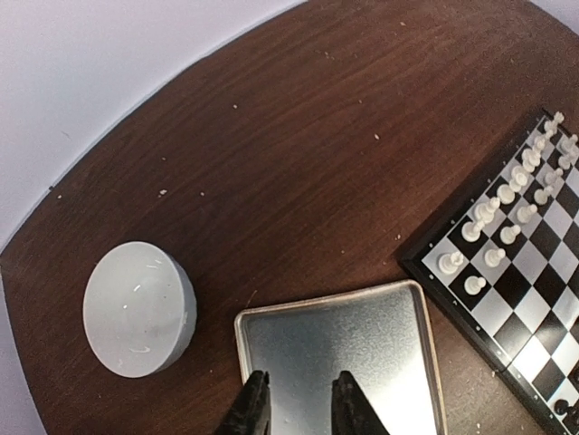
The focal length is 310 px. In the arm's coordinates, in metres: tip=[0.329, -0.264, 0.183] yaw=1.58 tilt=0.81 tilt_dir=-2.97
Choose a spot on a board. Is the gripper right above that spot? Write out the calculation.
Board: at (519, 322)
Spot straight below the gripper: (332, 356)
Offset right in the image ≈ 0.172 m
Offset up in the image ≈ 0.014 m
Image right, in the arm's axes = (cos(yaw), sin(yaw)) = (cos(1.58), sin(1.58)) = (-0.009, 1.000)
Image up, in the arm's axes = (-sin(yaw), cos(yaw)) = (-1.000, -0.009)
Move = offset right * image right + offset up * image up = 0.172 * (-0.009, 1.000) + 0.014 * (-1.000, -0.009) = (-0.016, 0.172) m
New position = tip + move = (0.329, -0.264) + (-0.016, 0.172) = (0.313, -0.092) m
Length of the move = sqrt((-0.016)^2 + 0.172^2) = 0.173 m
Lined up (within 0.02 m)? 0.173 >= 0.02, so no
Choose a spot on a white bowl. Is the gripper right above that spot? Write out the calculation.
White bowl: at (139, 308)
Spot straight below the gripper: (332, 356)
Offset right in the image ≈ -0.186 m
Offset up in the image ≈ 0.036 m
Image right, in the arm's axes = (cos(yaw), sin(yaw)) = (cos(1.58), sin(1.58)) = (-0.009, 1.000)
Image up, in the arm's axes = (-sin(yaw), cos(yaw)) = (-1.000, -0.009)
Move = offset right * image right + offset up * image up = -0.186 * (-0.009, 1.000) + 0.036 * (-1.000, -0.009) = (-0.034, -0.186) m
New position = tip + move = (0.329, -0.264) + (-0.034, -0.186) = (0.295, -0.450) m
Length of the move = sqrt((-0.034)^2 + (-0.186)^2) = 0.189 m
Lined up (within 0.02 m)? 0.189 >= 0.02, so no
